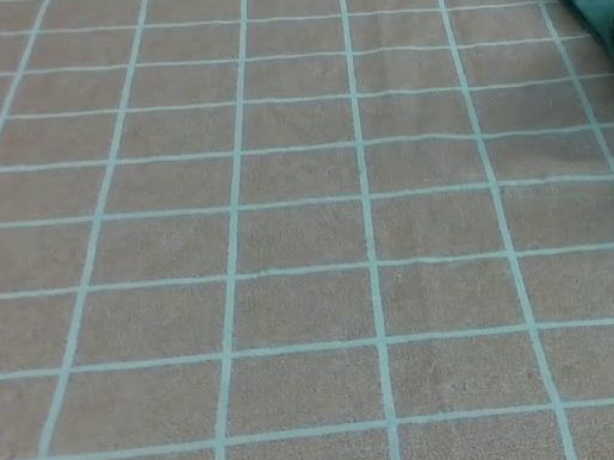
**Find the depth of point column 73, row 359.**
about 0.345 meters

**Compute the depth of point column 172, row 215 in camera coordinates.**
about 0.405 meters

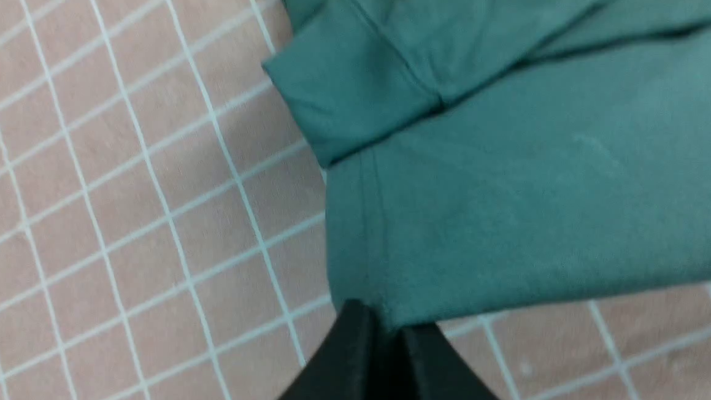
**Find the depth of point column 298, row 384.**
about 0.083 meters

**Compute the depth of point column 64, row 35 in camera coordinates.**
about 0.353 meters

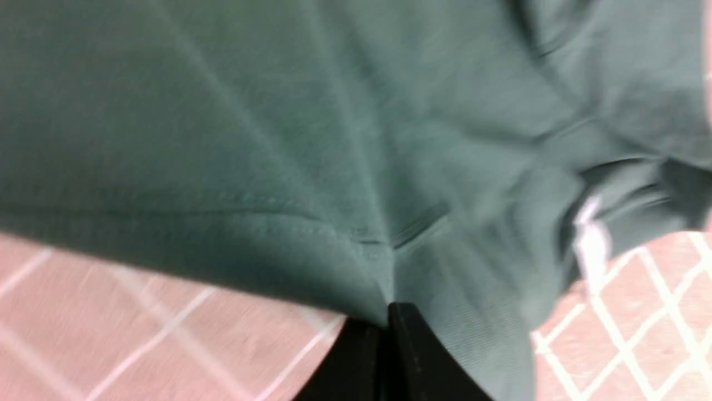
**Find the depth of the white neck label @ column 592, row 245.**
about 0.282 meters

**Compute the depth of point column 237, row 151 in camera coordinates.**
about 0.212 meters

